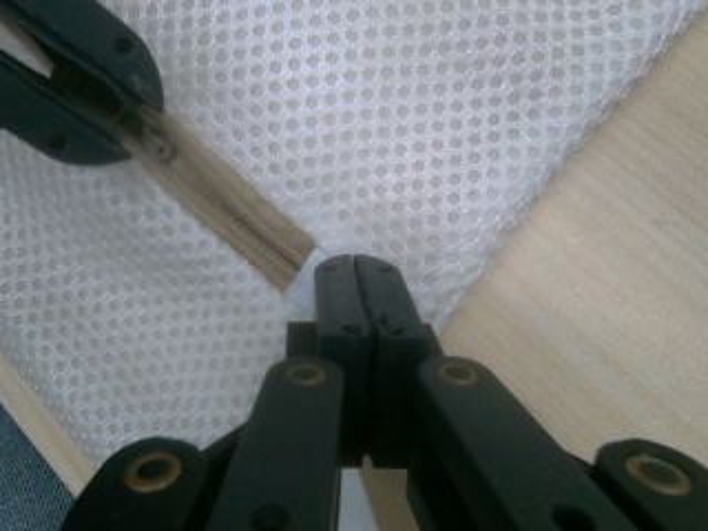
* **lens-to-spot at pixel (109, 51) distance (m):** 0.075
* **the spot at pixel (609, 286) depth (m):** 0.108
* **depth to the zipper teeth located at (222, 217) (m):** 0.106
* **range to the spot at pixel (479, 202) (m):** 0.106
